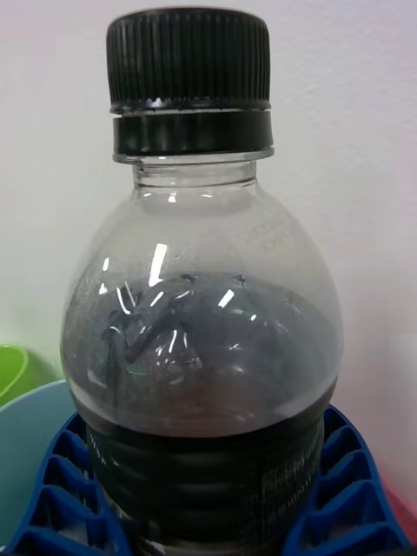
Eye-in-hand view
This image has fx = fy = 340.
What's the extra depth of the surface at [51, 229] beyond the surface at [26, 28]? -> 3.1 in
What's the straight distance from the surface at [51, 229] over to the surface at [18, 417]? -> 7.4 in
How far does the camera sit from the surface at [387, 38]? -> 7.4 in
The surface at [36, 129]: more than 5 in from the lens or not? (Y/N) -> Y
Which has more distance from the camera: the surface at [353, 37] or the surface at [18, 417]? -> The surface at [18, 417]
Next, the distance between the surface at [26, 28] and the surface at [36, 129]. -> 2.7 in
